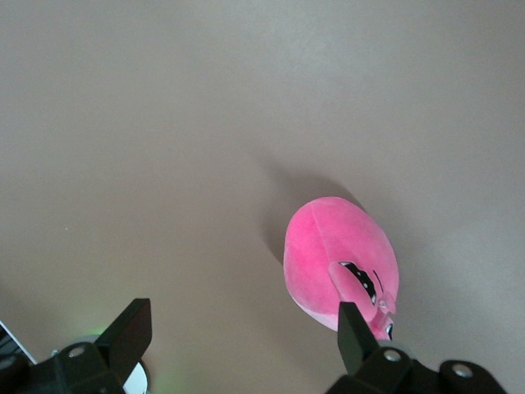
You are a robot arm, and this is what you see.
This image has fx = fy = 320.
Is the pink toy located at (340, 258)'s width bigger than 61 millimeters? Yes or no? yes
